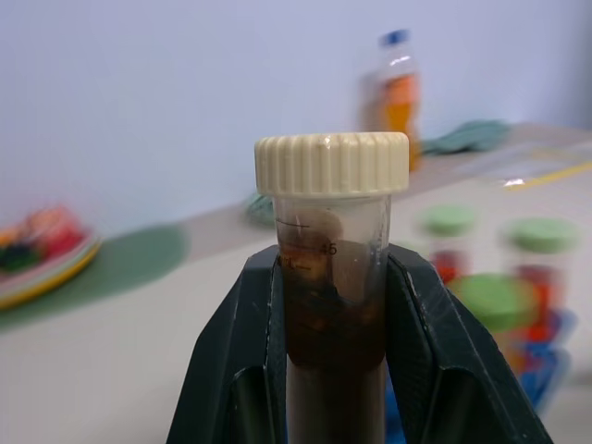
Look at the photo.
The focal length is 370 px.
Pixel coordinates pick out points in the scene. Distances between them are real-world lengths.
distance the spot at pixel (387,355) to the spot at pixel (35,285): 52.9 cm.
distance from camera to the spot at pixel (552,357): 25.9 cm.
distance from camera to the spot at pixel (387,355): 8.4 cm.
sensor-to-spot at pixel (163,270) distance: 50.4 cm.
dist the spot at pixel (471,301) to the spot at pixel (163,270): 42.6 cm.
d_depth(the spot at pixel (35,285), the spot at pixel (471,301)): 29.8 cm.
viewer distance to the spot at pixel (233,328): 6.5 cm.
